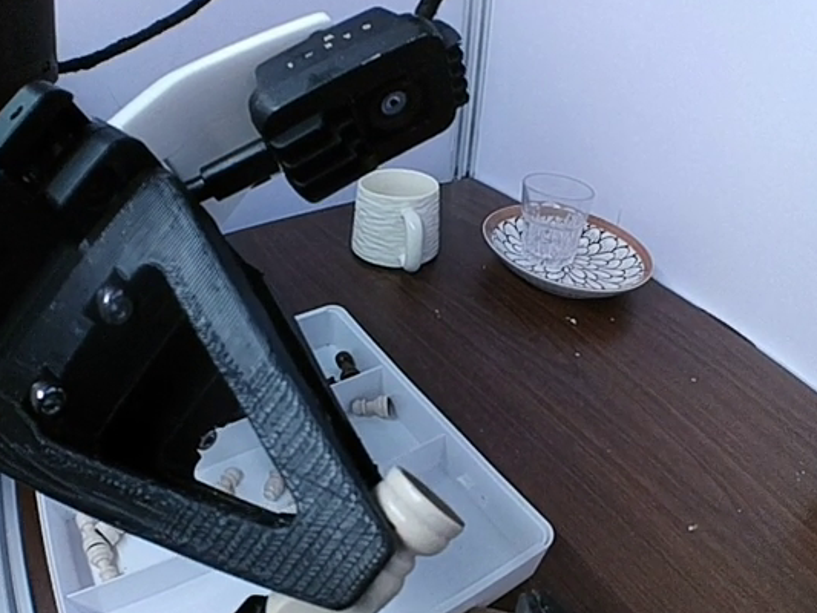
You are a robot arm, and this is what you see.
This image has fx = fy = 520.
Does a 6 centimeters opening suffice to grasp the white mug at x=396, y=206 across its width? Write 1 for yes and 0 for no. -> 0
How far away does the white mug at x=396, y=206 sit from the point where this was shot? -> around 52.6 centimeters
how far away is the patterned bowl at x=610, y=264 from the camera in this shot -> around 59.0 centimeters
